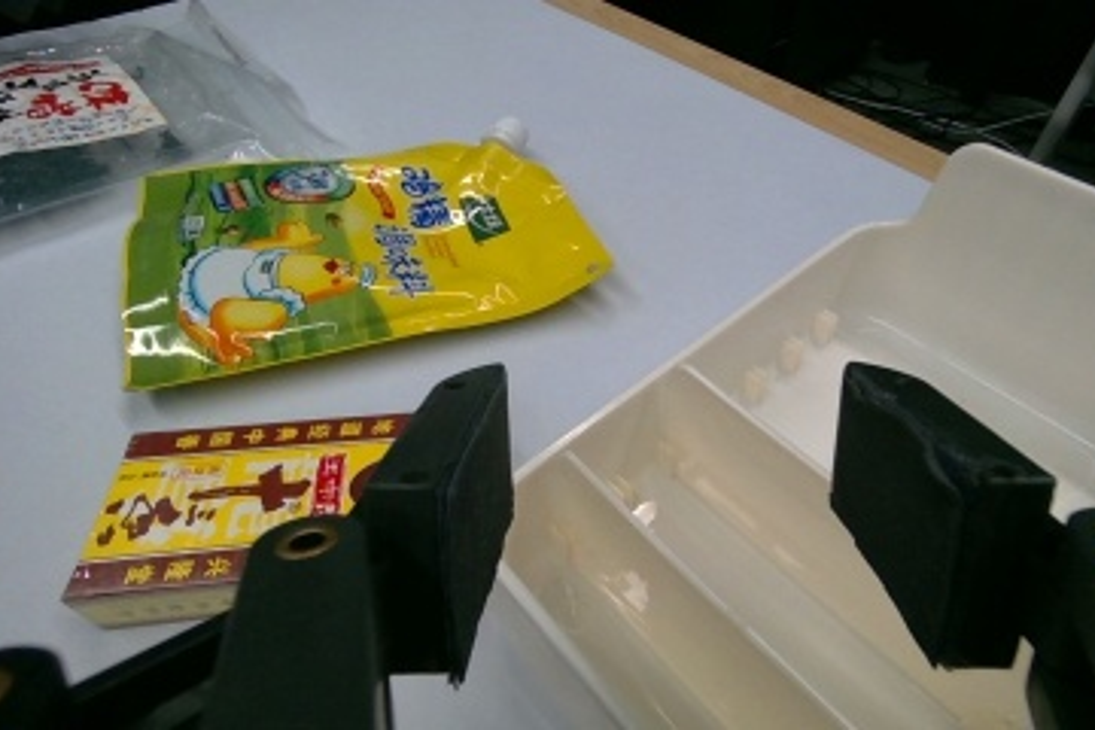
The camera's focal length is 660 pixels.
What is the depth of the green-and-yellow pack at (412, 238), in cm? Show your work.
True span ≈ 19.9 cm
Opposite edges: (125, 286), (575, 211)
Apparent span = √((575 − 125)² + (286 − 211)²) = 456 px
Distance = focal length × true span ÷ apparent span = 660 × 19.9 ÷ 456 = 28.8 cm
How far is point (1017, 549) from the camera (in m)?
0.07
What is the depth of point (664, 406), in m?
0.22
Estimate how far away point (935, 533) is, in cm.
7.4
